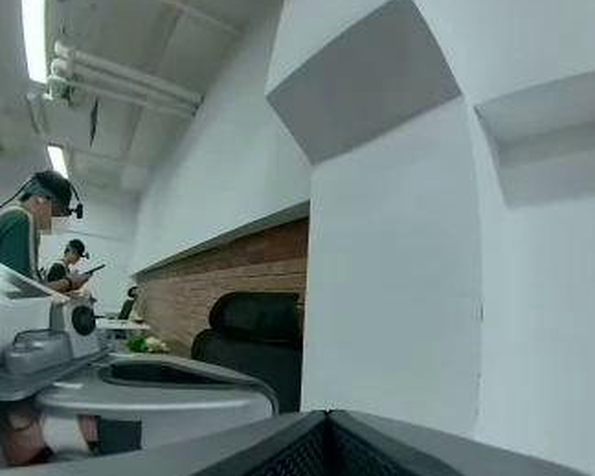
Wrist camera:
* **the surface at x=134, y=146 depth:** 364 centimeters
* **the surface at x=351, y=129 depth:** 59 centimeters
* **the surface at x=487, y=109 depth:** 42 centimeters
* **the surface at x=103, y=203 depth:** 487 centimeters
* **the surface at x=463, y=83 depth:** 42 centimeters
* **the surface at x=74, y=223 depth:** 457 centimeters
